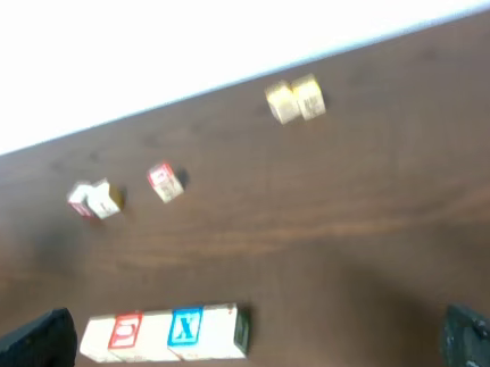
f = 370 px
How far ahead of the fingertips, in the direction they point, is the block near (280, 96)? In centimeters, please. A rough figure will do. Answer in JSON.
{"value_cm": 41}
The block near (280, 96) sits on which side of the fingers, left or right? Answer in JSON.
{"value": "right"}
